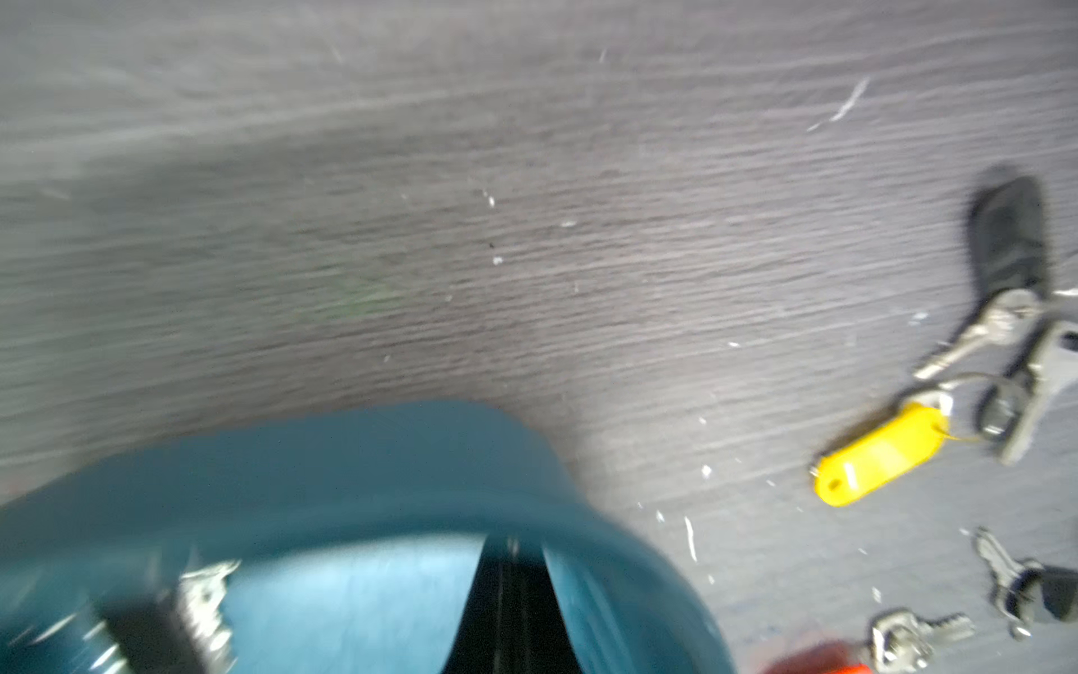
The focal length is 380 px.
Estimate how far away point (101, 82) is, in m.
0.084
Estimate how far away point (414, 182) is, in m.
0.096
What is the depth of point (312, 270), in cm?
9.8
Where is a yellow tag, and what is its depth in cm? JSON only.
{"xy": [904, 443], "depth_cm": 12.5}
